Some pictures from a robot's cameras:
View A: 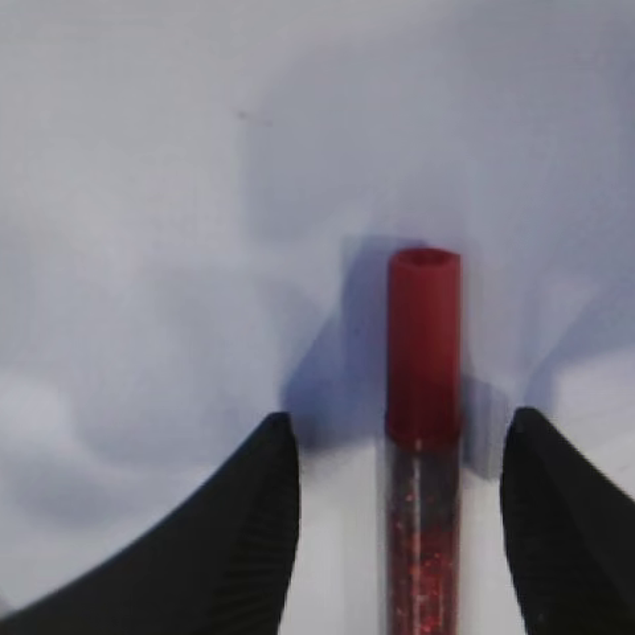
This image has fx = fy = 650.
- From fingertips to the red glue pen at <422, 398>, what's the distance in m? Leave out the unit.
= 0.014
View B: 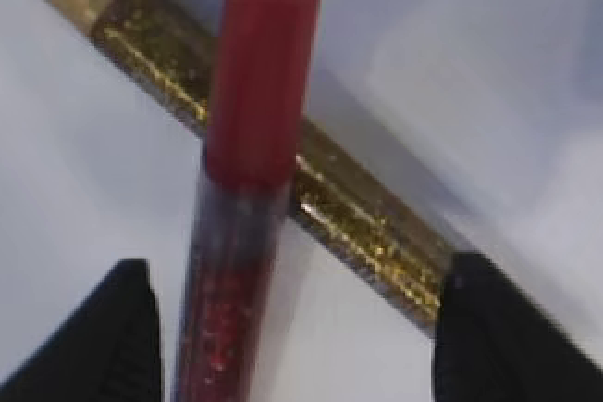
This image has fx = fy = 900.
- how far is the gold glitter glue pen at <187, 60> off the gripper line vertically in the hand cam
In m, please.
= up by 0.018
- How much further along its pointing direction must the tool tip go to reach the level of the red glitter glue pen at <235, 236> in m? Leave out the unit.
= 0.019
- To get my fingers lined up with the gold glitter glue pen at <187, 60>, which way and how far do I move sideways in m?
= left by 0.016
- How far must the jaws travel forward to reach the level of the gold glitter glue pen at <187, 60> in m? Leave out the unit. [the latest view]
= 0.035
